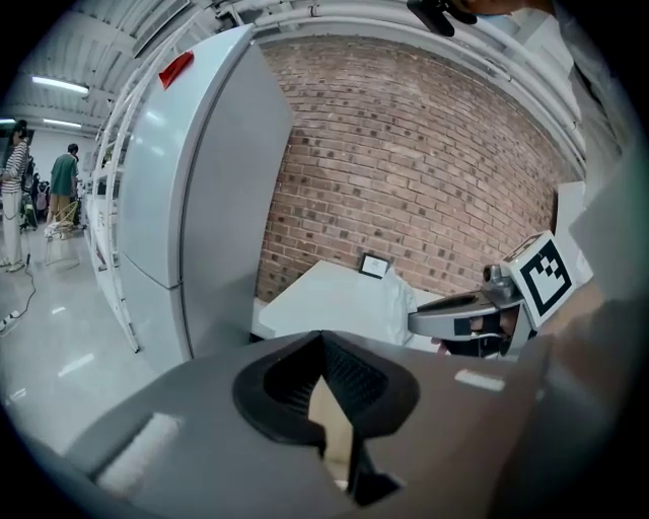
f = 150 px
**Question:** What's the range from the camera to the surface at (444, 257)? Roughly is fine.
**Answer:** about 29 inches

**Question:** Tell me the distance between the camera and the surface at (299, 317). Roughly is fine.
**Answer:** about 12 inches

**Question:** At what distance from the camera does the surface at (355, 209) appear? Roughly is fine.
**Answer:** about 30 inches

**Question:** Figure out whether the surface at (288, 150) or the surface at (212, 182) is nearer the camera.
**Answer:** the surface at (212, 182)

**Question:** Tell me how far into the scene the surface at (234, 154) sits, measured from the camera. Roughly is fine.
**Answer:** about 16 inches

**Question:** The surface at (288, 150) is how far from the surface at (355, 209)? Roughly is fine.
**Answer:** about 21 inches

